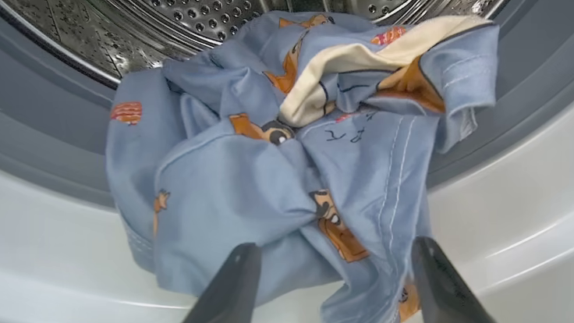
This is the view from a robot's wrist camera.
In terms of distance from the camera, by what margin does the spot at pixel column 395, row 88 exceed the spot at pixel column 468, row 60?
Answer: roughly 3.3 cm
How much distance separates the camera from the spot at pixel column 377, row 287?
Answer: roughly 15.0 cm
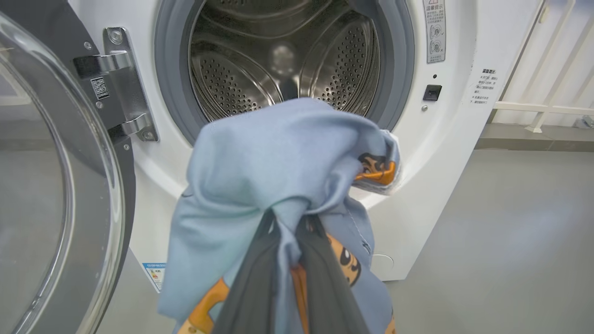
In terms of distance from the camera, by what margin does the steel drum located at column 282, row 55 exceed the washing machine door located at column 60, row 195?
Answer: roughly 41.2 cm
How much distance separates the camera from the spot at pixel column 70, row 307?
Answer: roughly 17.9 cm
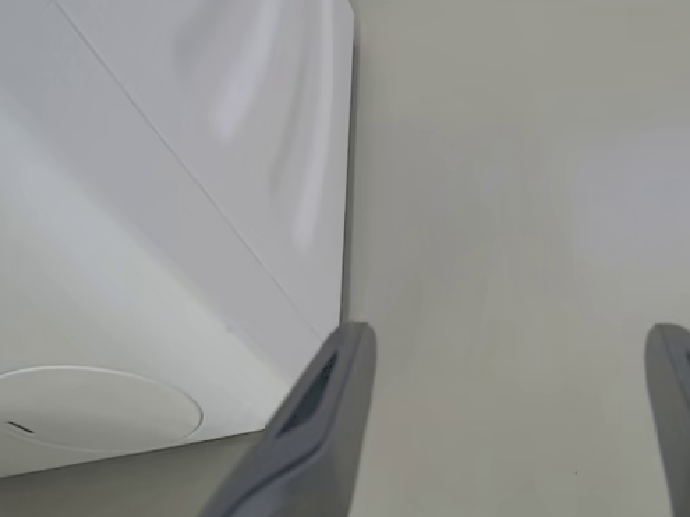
How much distance separates the camera from the round service cap located at column 88, row 410?
Answer: roughly 38.8 cm
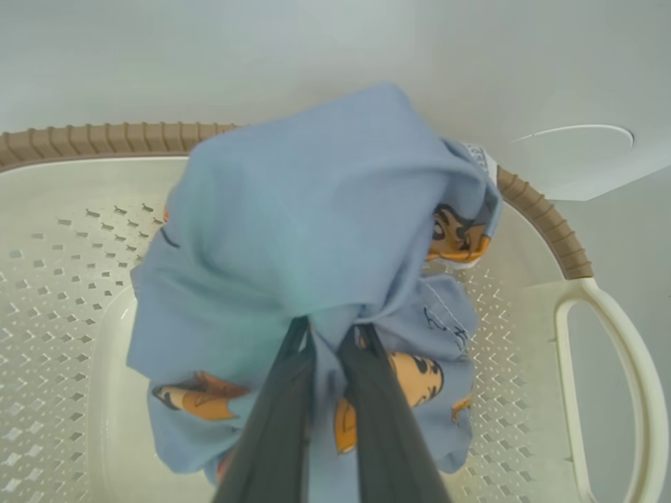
How much distance separates the camera from the round service cap located at column 576, row 133?
Answer: roughly 21.3 cm
